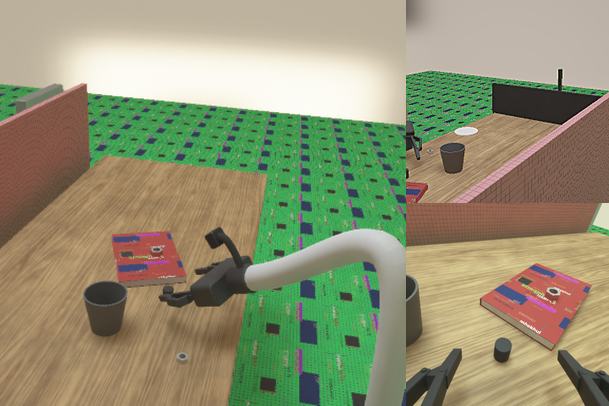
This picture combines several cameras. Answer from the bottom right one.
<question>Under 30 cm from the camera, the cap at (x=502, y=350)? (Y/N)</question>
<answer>Y</answer>
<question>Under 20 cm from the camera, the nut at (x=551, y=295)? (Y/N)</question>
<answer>N</answer>
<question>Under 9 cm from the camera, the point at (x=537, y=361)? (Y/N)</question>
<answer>N</answer>
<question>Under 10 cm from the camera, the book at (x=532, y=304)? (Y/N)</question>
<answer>N</answer>
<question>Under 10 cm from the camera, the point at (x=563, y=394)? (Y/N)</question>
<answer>N</answer>
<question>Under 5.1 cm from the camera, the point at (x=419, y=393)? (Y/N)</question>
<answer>N</answer>
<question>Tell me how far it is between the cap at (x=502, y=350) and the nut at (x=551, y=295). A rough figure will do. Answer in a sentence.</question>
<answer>The cap at (x=502, y=350) and the nut at (x=551, y=295) are 15 cm apart.</answer>
